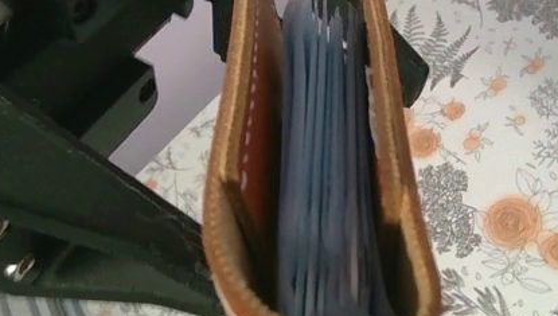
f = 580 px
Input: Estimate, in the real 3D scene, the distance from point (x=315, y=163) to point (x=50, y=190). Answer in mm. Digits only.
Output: 63
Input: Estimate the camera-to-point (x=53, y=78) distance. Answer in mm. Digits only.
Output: 152
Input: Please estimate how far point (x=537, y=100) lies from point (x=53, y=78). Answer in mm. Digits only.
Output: 406
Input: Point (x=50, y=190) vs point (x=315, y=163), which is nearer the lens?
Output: point (x=315, y=163)
